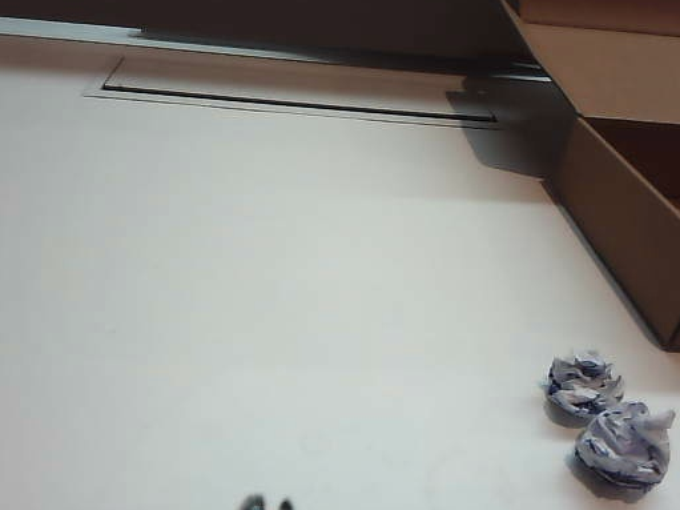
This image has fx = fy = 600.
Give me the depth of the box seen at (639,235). About 14.3 inches.
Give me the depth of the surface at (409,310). About 13.4 inches.
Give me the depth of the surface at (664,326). About 13.2 inches.
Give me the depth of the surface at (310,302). About 13.4 inches.
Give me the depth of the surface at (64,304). About 12.5 inches.
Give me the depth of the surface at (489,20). About 26.5 inches.
